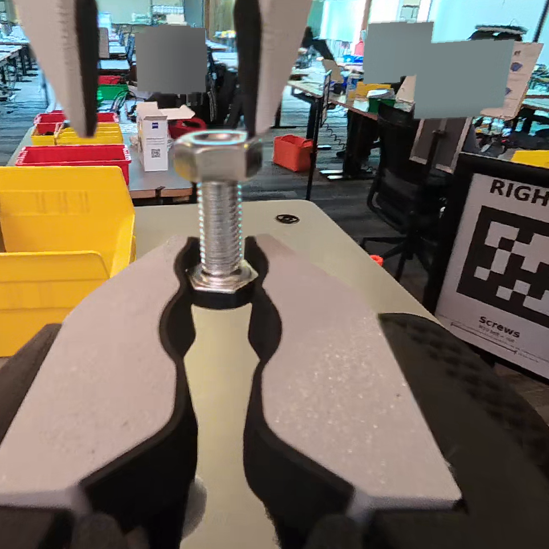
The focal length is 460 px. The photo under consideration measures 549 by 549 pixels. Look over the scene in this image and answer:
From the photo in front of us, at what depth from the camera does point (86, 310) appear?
0.092 metres

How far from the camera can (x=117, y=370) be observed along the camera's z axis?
0.079m

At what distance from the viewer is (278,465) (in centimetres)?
6.8

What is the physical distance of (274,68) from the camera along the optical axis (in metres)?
0.094

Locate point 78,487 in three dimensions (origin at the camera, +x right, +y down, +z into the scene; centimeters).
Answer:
(-2.7, 3.0, 6.0)

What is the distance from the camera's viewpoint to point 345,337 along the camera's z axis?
0.092 m

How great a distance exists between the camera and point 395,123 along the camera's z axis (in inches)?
102.36

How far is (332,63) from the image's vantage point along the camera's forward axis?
177.10 inches

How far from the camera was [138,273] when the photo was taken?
10.5 cm

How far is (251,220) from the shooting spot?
2.150ft
